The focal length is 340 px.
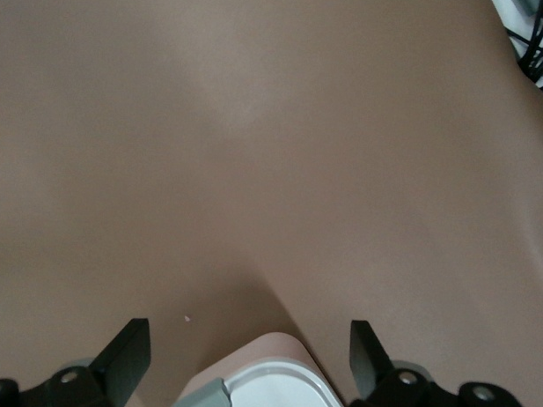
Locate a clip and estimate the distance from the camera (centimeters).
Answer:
(202, 401), 33.2 centimeters

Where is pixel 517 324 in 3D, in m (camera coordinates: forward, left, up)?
(0.482, -0.353, -0.173)

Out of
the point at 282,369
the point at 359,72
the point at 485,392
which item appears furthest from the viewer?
the point at 359,72

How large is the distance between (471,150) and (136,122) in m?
0.471

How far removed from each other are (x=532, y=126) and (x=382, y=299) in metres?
0.317

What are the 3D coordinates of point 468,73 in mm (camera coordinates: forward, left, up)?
(470, -272, 179)

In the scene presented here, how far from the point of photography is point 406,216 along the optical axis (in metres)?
0.480

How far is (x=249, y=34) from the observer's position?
475 millimetres

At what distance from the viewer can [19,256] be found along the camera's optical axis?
49.4 centimetres

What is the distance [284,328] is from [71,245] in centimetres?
33.2

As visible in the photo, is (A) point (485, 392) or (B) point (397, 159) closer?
(A) point (485, 392)

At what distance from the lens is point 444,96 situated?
47.2 cm

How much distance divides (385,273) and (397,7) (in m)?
0.369

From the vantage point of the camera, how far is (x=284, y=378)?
0.332m

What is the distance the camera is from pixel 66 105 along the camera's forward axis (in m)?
0.484

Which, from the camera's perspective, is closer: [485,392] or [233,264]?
[485,392]

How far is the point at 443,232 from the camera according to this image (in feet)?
1.572

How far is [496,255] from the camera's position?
47.9 cm
